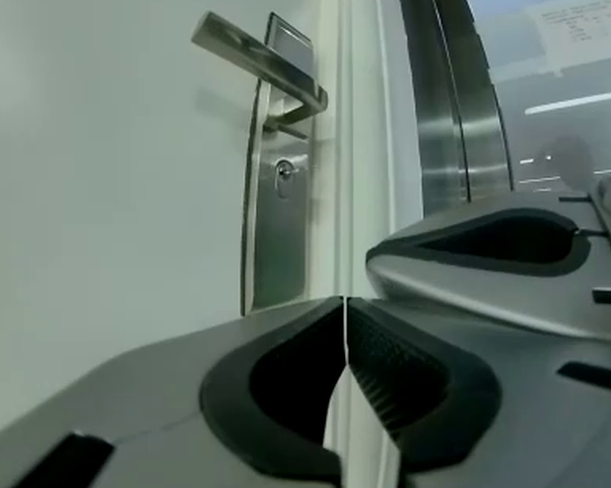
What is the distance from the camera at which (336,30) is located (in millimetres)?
244

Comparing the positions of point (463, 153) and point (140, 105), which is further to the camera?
point (463, 153)

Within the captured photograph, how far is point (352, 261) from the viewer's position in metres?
0.271

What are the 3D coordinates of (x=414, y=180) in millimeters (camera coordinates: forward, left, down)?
(419, -210, -117)

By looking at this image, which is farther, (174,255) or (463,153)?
(463,153)

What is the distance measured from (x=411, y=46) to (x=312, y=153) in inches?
20.28

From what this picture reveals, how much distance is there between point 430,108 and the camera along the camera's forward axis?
458 millimetres

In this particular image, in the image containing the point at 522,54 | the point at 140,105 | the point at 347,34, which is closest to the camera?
the point at 140,105

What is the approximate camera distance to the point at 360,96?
0.889 feet

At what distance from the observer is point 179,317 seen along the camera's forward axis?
7.17 inches

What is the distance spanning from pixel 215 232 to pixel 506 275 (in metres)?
0.196

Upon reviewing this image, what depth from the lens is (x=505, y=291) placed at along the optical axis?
0.197 feet

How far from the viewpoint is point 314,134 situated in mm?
269

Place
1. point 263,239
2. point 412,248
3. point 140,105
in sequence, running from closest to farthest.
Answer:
point 412,248, point 140,105, point 263,239

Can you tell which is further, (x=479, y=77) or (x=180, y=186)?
(x=479, y=77)

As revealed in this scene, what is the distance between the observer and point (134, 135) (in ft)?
0.481

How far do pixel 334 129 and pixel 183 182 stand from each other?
17.3cm

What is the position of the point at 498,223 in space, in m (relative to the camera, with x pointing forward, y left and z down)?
(0.088, -0.087, -0.005)

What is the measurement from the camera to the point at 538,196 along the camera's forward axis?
8.6cm

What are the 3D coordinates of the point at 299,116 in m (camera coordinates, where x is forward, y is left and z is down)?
(0.217, 0.008, -0.126)

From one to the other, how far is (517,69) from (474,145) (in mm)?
245

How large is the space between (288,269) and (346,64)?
271 millimetres

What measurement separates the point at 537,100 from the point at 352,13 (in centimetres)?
48.7
